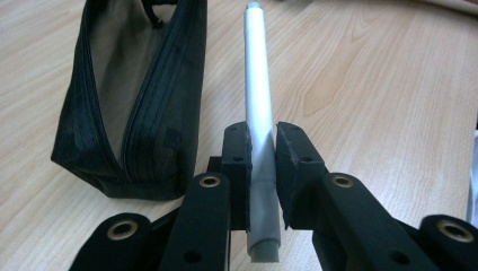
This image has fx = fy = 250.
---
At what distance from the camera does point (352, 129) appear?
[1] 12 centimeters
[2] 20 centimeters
[2] 20 centimeters
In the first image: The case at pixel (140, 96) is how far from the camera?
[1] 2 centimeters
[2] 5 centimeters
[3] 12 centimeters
[3] 12 centimeters
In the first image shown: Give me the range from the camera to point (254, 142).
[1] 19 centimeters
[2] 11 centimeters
[2] 11 centimeters
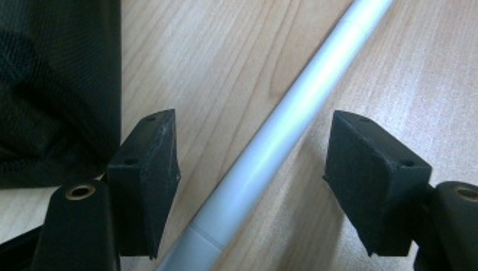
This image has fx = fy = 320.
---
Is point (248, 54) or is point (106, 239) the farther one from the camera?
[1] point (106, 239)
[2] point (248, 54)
[2] point (248, 54)
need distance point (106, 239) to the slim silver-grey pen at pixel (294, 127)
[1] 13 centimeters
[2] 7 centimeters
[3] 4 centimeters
[2] 7 centimeters
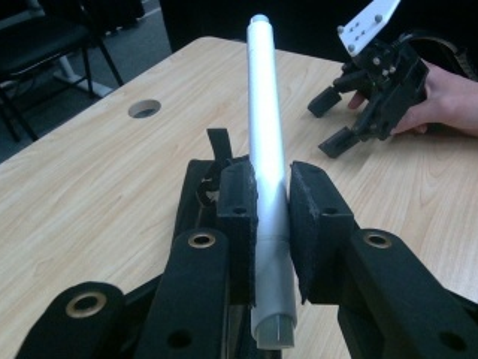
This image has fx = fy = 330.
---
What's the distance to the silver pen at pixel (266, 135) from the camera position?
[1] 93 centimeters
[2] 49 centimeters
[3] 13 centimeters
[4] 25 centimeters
[3] 13 centimeters
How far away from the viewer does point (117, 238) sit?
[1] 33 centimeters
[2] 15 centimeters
[1] 33 centimeters
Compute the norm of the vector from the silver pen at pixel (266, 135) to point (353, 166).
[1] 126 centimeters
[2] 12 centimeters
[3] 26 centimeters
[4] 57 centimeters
[3] 26 centimeters
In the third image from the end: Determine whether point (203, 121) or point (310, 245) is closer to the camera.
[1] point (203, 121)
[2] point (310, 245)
[2] point (310, 245)
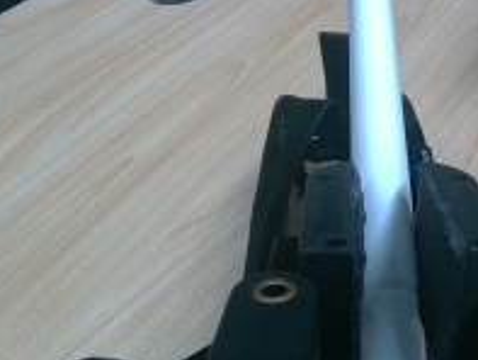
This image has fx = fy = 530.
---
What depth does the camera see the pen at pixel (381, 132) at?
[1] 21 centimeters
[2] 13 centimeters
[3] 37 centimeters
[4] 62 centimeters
[2] 13 centimeters
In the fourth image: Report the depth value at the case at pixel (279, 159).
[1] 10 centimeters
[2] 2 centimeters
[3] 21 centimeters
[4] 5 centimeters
[3] 21 centimeters
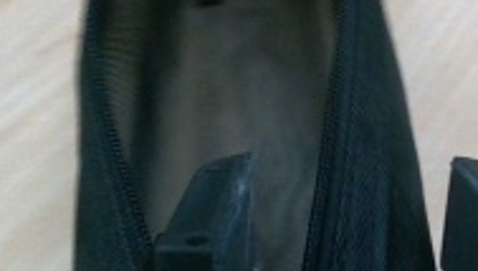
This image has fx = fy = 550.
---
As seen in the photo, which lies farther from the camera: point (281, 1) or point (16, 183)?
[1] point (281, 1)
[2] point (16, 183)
[1] point (281, 1)
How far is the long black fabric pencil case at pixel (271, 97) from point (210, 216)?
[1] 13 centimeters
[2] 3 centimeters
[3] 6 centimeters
[1] 13 centimeters
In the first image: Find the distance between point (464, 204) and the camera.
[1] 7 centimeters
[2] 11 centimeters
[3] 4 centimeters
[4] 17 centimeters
[4] 17 centimeters
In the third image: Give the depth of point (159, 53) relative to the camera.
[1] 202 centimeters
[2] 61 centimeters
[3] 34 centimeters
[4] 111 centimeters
[1] 202 centimeters
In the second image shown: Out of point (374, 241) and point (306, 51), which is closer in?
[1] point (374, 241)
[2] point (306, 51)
[1] point (374, 241)
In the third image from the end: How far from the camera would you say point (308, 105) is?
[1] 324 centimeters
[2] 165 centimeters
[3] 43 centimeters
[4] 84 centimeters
[3] 43 centimeters
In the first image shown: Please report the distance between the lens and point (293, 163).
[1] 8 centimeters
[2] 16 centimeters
[1] 8 centimeters
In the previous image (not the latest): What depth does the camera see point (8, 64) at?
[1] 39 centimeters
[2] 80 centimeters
[1] 39 centimeters
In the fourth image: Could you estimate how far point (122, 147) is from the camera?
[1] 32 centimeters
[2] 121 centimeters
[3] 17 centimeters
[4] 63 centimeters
[1] 32 centimeters
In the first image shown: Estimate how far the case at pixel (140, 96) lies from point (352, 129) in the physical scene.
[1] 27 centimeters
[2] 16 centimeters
[2] 16 centimeters
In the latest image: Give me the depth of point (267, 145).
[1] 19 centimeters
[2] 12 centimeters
[1] 19 centimeters
